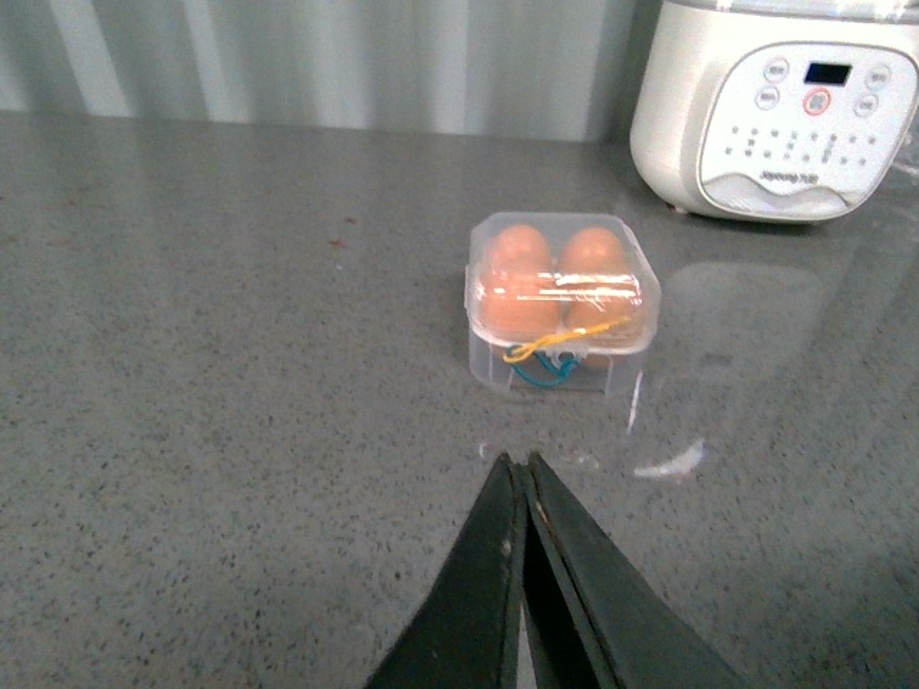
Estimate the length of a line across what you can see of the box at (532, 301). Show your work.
Physical span ~ 10.3 cm
Endpoints: (464, 300), (659, 305)
Apparent span = sqrt((659 - 464)**2 + (305 - 300)**2) = 195 px
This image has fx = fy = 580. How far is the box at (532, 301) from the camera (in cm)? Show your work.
Distance from the camera = focal length * physical span / apparent span = 580 * 10.3 / 195 = 30.6 cm
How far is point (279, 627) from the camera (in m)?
0.200
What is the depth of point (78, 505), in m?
0.237
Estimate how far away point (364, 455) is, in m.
0.267
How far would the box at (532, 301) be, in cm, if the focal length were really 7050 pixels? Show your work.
Distance from the camera = focal length * physical span / apparent span = 7050 * 10.3 / 195 = 372.4 cm
